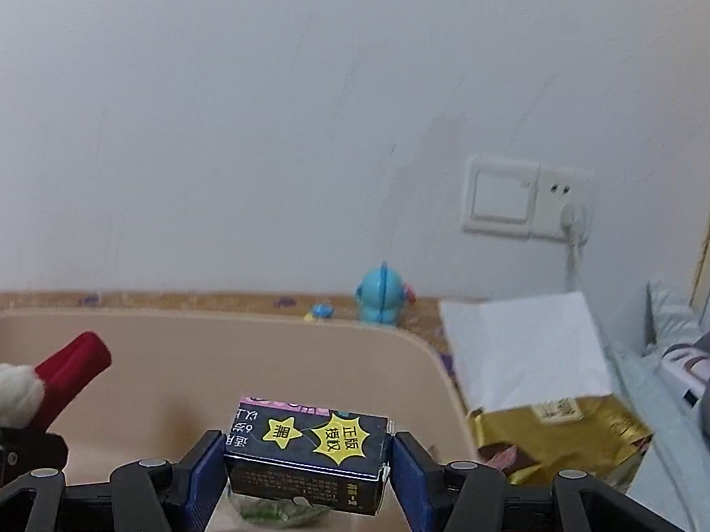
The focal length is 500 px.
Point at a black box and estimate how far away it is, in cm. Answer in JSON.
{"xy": [323, 457], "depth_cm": 12.4}
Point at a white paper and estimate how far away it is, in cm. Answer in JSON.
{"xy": [533, 349], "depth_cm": 30.8}
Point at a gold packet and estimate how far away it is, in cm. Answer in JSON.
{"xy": [588, 432], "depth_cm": 26.3}
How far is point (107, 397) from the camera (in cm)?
30.3
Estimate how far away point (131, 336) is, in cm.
28.4
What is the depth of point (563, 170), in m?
0.50
